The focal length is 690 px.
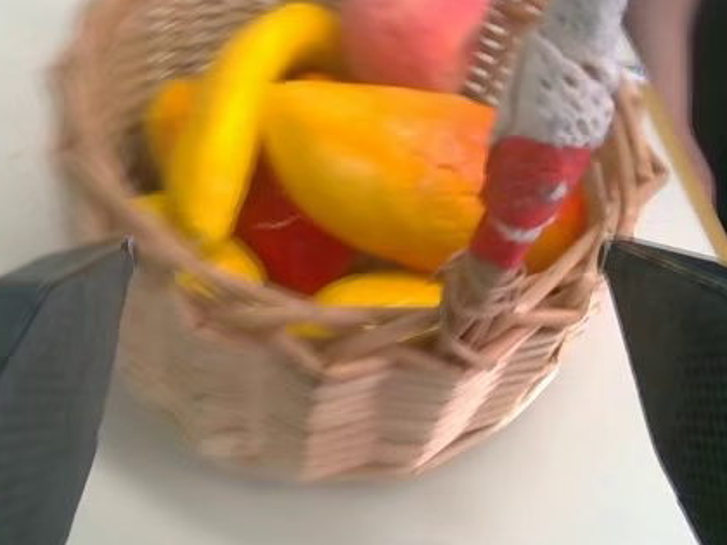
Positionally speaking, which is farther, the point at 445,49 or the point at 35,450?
the point at 445,49

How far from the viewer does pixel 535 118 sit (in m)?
0.105

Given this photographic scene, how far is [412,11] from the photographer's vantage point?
241 millimetres

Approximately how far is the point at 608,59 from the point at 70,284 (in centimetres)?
8.1

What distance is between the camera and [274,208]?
0.765 ft

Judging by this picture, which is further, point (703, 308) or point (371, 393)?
point (371, 393)

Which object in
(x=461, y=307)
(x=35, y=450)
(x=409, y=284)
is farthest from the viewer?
(x=409, y=284)

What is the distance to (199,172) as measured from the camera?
7.99 inches

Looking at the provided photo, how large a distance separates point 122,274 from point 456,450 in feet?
0.505

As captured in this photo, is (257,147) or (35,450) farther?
(257,147)

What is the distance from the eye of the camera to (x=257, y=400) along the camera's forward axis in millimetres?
176

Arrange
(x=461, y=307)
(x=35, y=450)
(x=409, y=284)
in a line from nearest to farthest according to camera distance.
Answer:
1. (x=35, y=450)
2. (x=461, y=307)
3. (x=409, y=284)

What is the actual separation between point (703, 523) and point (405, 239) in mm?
140

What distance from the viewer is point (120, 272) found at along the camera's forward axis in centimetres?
9.4

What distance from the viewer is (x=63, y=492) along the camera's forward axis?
0.073m

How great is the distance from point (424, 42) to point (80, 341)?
0.194 meters

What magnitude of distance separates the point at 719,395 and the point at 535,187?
4.6cm

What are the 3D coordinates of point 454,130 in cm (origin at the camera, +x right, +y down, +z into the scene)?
(2.9, -4.5, 21.7)

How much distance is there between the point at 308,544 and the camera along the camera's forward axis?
22.1 centimetres

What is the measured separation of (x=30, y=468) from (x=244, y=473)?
0.547 feet

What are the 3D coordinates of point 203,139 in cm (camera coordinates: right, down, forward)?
(-5.0, -4.1, 20.8)

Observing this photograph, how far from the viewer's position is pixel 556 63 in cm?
10.1

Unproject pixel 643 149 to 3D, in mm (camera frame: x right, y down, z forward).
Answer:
(87, -38, 214)
